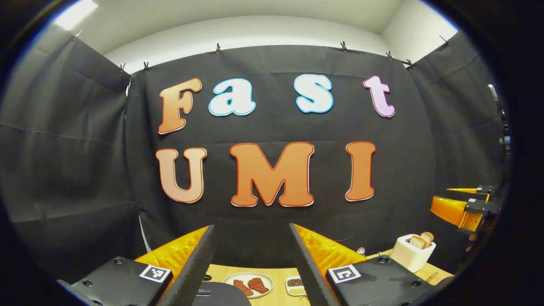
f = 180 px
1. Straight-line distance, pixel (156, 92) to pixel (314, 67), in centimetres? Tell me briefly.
Roughly 73.8 centimetres.
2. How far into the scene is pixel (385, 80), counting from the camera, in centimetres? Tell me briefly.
About 62.0 centimetres from the camera.
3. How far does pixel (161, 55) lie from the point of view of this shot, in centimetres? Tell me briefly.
Maybe 72.4 centimetres.
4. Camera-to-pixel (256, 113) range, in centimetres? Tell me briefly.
I'd estimate 63.2 centimetres.
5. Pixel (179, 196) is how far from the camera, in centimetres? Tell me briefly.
The camera is 62.5 centimetres from pixel (179, 196).
